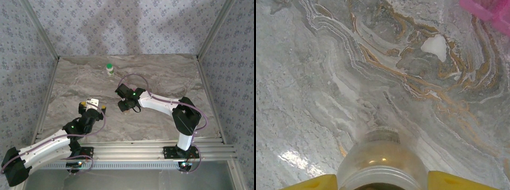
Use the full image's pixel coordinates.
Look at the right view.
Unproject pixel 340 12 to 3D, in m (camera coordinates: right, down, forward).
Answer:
(-0.034, -0.066, 0.167)

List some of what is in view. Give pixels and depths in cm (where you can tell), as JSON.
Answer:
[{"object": "white pill", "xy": [434, 47], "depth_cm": 16.5}, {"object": "clear amber-tinted vial", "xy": [381, 162]}]

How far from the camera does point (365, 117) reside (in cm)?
16.6

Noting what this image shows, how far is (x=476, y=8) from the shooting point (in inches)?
5.93

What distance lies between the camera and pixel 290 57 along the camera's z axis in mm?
168

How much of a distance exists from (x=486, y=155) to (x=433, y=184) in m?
0.101

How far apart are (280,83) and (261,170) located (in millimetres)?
75

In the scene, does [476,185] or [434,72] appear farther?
[434,72]

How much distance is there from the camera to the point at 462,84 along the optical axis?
0.164m

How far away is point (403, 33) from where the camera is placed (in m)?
0.166

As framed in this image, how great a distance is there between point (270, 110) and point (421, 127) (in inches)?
4.91

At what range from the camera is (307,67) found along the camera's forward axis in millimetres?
167

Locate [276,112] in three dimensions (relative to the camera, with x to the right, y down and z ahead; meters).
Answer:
(-0.087, 0.014, 0.168)

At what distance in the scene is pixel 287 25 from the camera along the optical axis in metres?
0.168

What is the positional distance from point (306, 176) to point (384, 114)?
84 mm

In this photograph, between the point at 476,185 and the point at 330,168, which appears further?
the point at 330,168

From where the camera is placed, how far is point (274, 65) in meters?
0.168
